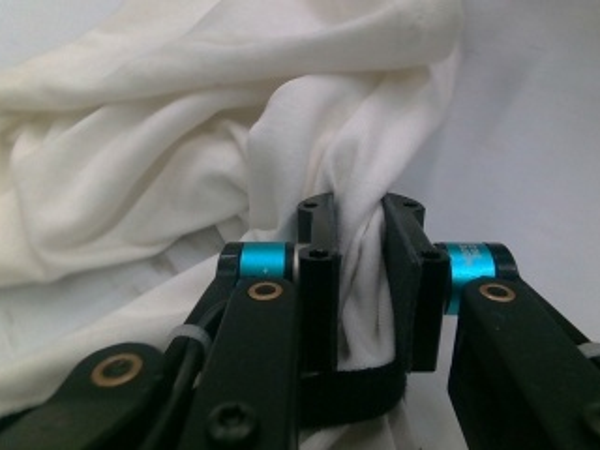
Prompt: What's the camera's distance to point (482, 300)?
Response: 6.8 centimeters

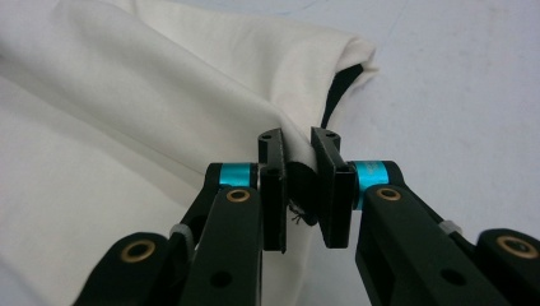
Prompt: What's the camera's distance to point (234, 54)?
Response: 19.1 centimeters

